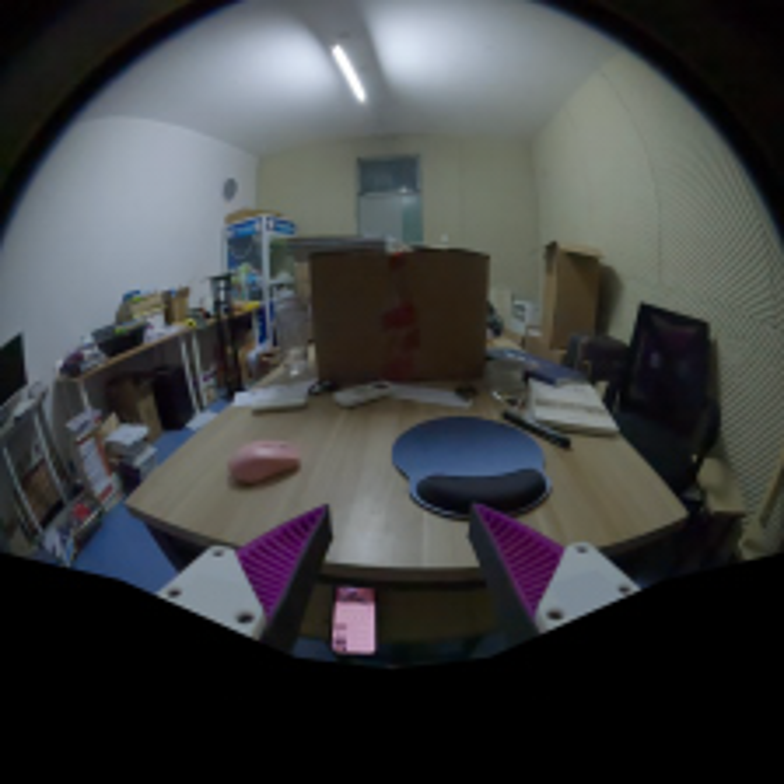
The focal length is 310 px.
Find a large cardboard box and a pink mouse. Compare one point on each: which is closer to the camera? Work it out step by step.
Large cardboard box: pixel (376, 313), depth ≈ 68.1 cm
Pink mouse: pixel (257, 460), depth ≈ 38.0 cm
Comparison: 38.0 < 68.1
Answer: pink mouse
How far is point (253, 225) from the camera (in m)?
2.981
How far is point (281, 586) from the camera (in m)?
0.081
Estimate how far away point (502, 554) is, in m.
0.099
